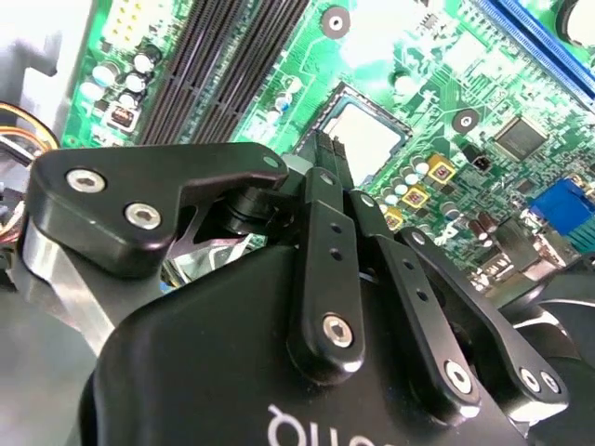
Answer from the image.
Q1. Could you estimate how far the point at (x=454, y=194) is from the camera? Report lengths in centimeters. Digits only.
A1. 19.6

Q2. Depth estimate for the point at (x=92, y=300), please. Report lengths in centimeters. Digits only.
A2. 6.8

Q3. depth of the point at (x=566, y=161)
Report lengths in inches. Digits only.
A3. 7.2

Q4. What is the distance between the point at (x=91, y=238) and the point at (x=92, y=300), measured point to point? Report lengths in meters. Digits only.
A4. 0.012

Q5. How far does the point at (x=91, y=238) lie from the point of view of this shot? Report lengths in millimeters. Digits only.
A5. 68

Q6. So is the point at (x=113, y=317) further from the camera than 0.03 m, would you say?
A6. yes

